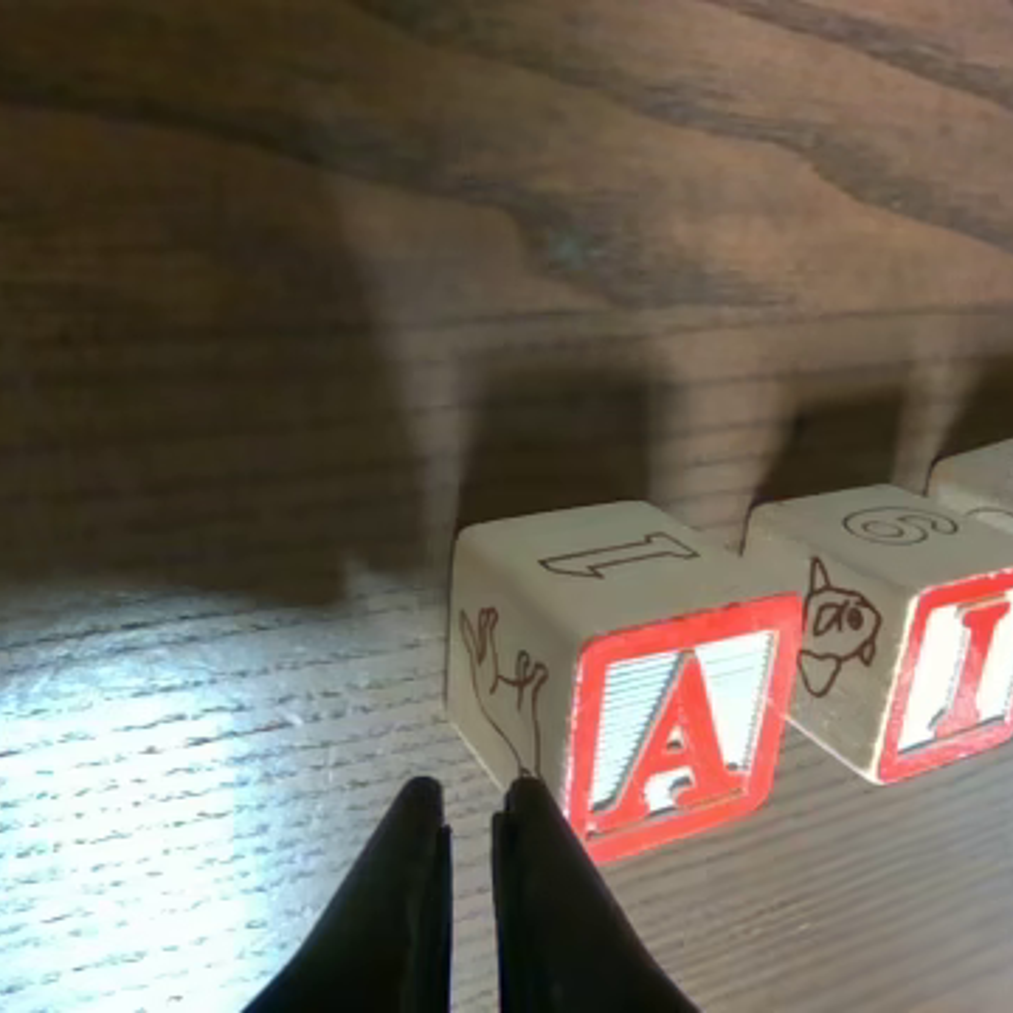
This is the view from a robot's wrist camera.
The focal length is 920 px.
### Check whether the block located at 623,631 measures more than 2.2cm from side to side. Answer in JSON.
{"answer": true}

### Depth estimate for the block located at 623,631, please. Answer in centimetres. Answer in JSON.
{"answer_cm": 9.3}

